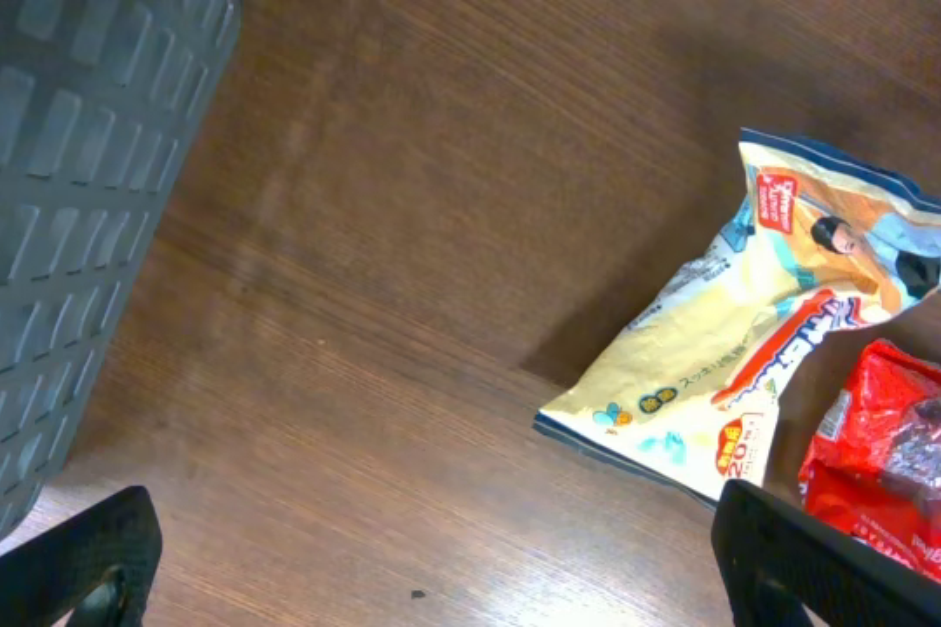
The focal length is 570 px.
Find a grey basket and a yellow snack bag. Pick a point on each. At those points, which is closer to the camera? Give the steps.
Grey basket: at (4, 229), depth ≈ 16.4 cm
Yellow snack bag: at (753, 340), depth ≈ 27.0 cm
Comparison: 16.4 < 27.0
Answer: grey basket
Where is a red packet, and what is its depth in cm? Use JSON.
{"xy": [910, 457], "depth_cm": 29.6}
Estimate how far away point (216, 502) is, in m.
0.328
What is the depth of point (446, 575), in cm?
33.7
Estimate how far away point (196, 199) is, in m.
0.309
